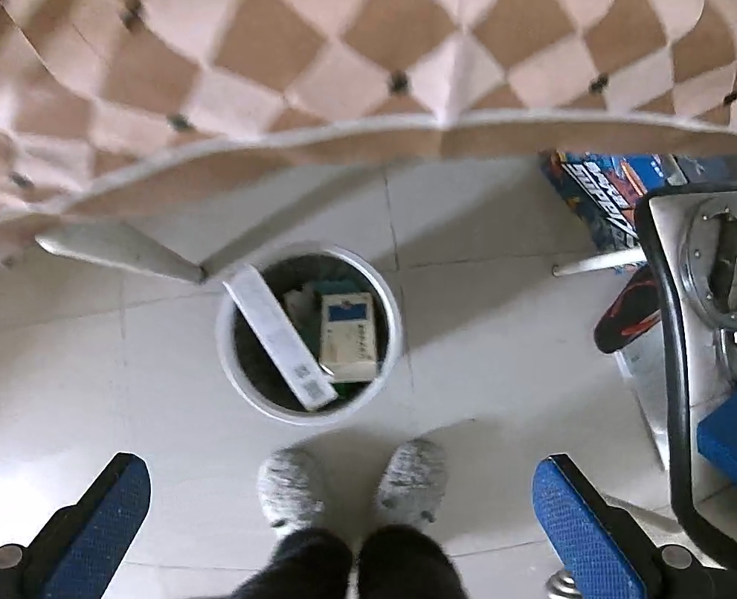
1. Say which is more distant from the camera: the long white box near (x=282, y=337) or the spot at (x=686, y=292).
Of the long white box near (x=282, y=337) and the spot at (x=686, y=292), the one sitting further away is the long white box near (x=282, y=337).
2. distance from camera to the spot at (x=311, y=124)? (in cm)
Looking through the camera, the spot at (x=311, y=124) is about 24.0 centimetres away.
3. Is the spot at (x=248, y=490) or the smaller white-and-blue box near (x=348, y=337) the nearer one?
Checking the spot at (x=248, y=490) against the smaller white-and-blue box near (x=348, y=337), the one with less depth is the smaller white-and-blue box near (x=348, y=337).
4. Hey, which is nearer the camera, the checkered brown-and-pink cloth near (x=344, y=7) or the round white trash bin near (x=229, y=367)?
The nearer to the camera, of the checkered brown-and-pink cloth near (x=344, y=7) and the round white trash bin near (x=229, y=367), is the checkered brown-and-pink cloth.
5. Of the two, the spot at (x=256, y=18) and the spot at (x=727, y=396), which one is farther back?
In this photo, of the spot at (x=256, y=18) and the spot at (x=727, y=396), the more distant one is the spot at (x=727, y=396).
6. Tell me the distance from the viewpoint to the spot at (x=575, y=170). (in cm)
Seen from the camera, the spot at (x=575, y=170) lies at a depth of 76.1 centimetres.
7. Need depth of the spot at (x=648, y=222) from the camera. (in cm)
From where the picture was taken, the spot at (x=648, y=222) is about 45.7 centimetres away.
